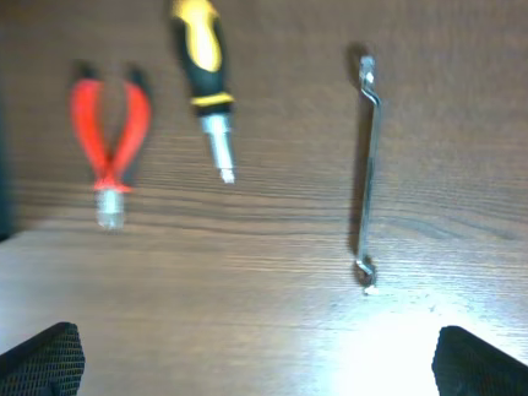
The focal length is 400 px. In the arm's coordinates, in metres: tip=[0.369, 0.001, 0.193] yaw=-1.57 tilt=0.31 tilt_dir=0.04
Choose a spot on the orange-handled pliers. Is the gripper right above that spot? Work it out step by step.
Orange-handled pliers: at (109, 163)
Where the gripper would land: (262, 216)
Offset right in the image ≈ -0.109 m
Offset up in the image ≈ 0.038 m
Image right, in the arm's axes = (cos(yaw), sin(yaw)) = (cos(-1.57), sin(-1.57)) = (0.001, -1.000)
Image up, in the arm's axes = (-sin(yaw), cos(yaw)) = (1.000, 0.001)
Move = offset right × image right + offset up × image up = -0.109 × (0.001, -1.000) + 0.038 × (1.000, 0.001) = (0.038, 0.109) m
New position = tip + move = (0.369, 0.001) + (0.038, 0.109) = (0.407, 0.110) m
Length of the move = √(0.038² + 0.109²) = 0.115 m
Lined up (within 0.02 m)? 0.115 ≥ 0.02, so no
